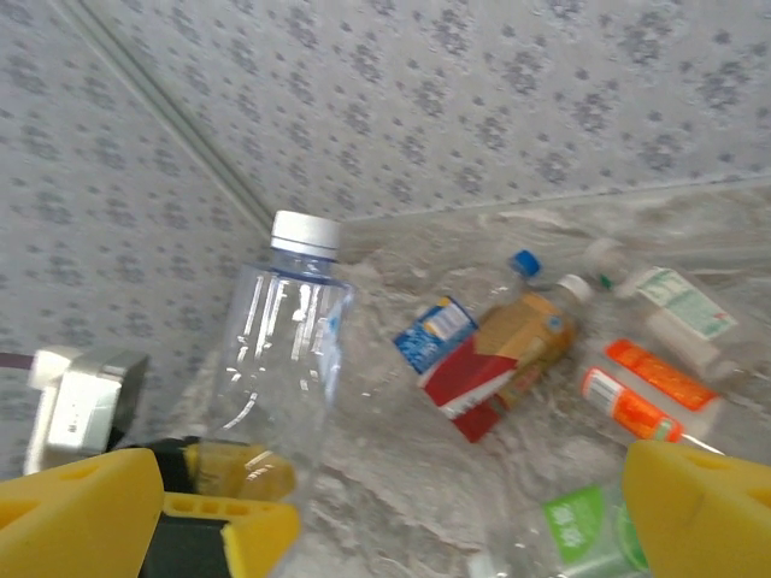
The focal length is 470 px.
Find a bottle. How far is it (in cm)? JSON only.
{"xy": [277, 378], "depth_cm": 23.5}
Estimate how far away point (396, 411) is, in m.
0.502
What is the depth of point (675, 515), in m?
0.079
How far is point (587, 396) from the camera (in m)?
0.372
